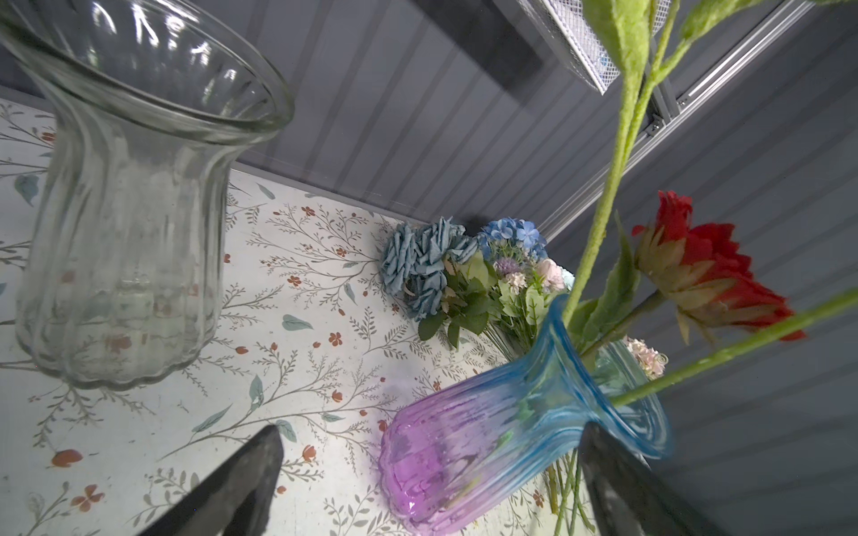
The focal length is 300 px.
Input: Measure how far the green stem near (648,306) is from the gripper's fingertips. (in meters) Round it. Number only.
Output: 0.15
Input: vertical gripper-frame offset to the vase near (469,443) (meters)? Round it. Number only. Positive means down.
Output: 0.12
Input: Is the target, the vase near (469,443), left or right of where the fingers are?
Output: right
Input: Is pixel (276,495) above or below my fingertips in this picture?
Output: below
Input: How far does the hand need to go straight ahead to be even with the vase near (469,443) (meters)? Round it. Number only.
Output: 0.08
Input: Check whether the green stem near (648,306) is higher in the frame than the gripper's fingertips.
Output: yes
